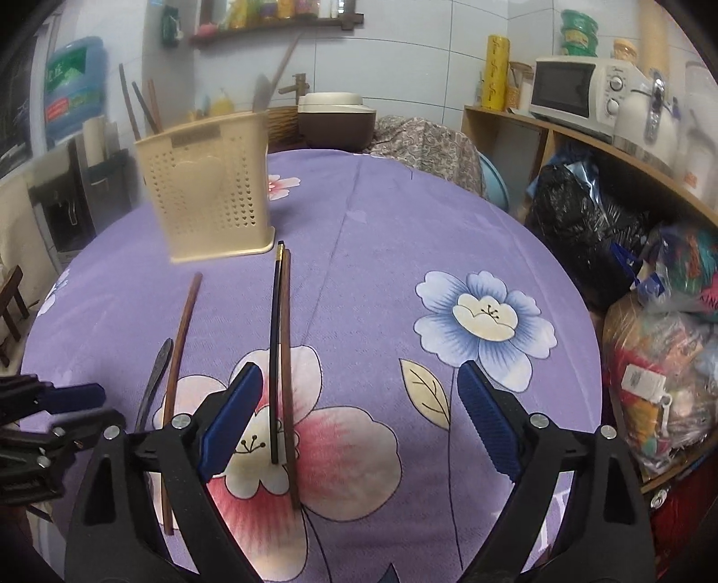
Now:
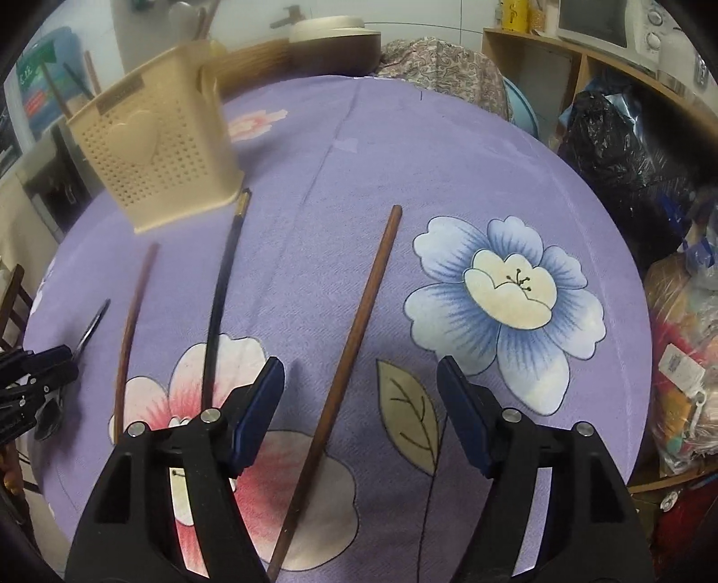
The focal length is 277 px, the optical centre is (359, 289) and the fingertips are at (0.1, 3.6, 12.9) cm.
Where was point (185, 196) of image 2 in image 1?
[229, 238]
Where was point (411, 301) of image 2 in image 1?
[418, 324]
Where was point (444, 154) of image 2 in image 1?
[432, 227]
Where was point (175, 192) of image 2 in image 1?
[222, 234]
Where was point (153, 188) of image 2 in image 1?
[203, 225]
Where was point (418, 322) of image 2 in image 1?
[424, 336]
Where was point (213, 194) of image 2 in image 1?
[256, 241]
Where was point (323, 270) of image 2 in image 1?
[354, 304]
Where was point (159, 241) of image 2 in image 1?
[202, 272]
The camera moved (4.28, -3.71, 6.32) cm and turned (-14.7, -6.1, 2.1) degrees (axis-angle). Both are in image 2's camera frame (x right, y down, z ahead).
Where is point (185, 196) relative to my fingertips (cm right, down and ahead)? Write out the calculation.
Match in image 1: (229, 238)
Lens distortion: too large to triangulate
Estimated depth ≈ 20.7 cm
Right of the camera ≈ -16.1 cm
Down from the camera ≈ -8.6 cm
From the fingertips = (right, down, depth) - fingertips = (-16.1, -8.6, 20.7) - (0.1, 3.6, 12.9) = (-16.2, -12.2, 7.8) cm
Between the fingers? no
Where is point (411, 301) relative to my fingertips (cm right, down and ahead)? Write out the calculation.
Match in image 1: (418, 324)
Lens distortion: small
Corrected for the turn = (418, 324) rotated by (14.7, 6.1, -2.1) degrees = (450, 250)
Parallax in y = 250 - 301 = -51 px
Pixels from centre = 250 - 289 = -39 px
Depth = (focal length × move down - pixels from centre × move ahead) / parallax = (277 × (-3.71) - (-39) × 6.32) / (-51) = (-1027.67 - (-246.48)) / (-51) = -781.19 / (-51) = 15.3 cm
Right of the camera = (x - centre x) × depth / focal length = (411 - 359) × 15.3 / 277 = 2.9 cm
Down from the camera = (y - centre y) × depth / focal length = (301 - 289) × 15.3 / 277 = 0.7 cm
From the fingertips = (right, down, depth) - fingertips = (2.9, 0.7, 15.3) - (0.1, 3.6, 12.9) = (2.8, -2.9, 2.4) cm
Between the fingers? no
